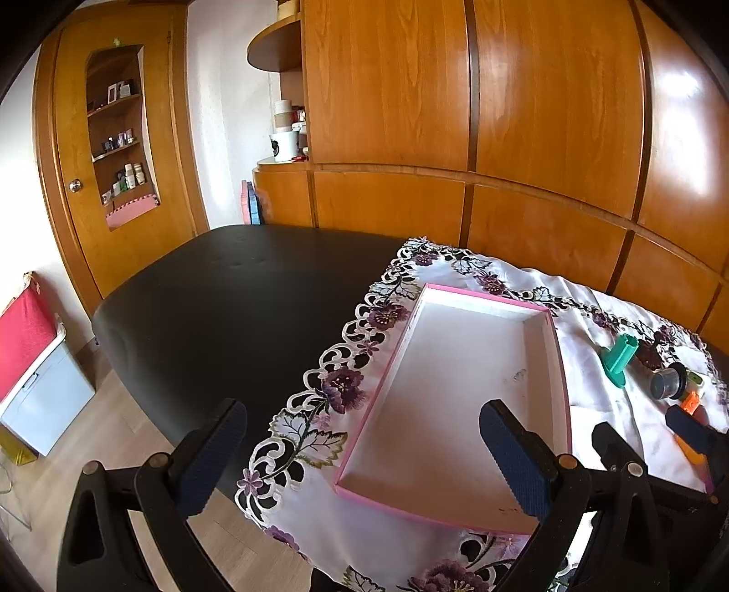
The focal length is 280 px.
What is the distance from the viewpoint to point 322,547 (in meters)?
0.17

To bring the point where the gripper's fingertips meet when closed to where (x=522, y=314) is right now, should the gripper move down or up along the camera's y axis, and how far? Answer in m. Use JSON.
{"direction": "up", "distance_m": 0.040}

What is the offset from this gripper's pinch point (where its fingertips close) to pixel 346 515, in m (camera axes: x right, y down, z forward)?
(-0.013, 0.125, 0.055)

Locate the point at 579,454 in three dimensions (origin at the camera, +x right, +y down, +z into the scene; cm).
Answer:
(22.2, 13.9, 19.7)

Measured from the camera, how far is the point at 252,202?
0.83 metres

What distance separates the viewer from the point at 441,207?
1.836 ft

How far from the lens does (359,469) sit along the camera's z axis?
0.22m

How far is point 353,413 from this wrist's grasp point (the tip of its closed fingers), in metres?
0.15

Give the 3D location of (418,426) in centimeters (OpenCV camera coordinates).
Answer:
(5.4, 10.3, 25.0)

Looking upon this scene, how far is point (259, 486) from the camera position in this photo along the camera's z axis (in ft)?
0.68

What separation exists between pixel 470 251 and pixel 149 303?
712 mm

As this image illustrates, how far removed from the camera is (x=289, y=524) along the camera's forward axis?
0.18 m

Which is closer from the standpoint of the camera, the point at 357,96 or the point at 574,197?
the point at 574,197

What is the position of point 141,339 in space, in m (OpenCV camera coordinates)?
(-0.384, 0.038, 0.376)

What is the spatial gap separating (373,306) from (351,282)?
83 mm

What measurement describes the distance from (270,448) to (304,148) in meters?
0.81

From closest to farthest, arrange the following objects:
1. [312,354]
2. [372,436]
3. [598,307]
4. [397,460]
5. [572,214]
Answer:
1. [397,460]
2. [372,436]
3. [312,354]
4. [598,307]
5. [572,214]

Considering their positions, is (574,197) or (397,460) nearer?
(397,460)

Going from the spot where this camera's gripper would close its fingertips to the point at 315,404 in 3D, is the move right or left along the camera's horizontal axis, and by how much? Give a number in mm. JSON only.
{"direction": "left", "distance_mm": 47}

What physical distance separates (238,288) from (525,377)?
0.47m

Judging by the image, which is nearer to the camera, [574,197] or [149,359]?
[149,359]

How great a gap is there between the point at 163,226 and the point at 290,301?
1.63 m

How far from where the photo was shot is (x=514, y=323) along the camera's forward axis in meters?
0.36

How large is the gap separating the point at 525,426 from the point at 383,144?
0.58 meters

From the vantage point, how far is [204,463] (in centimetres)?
6.8

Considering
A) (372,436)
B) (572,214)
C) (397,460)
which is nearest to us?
(397,460)

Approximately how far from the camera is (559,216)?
443 millimetres
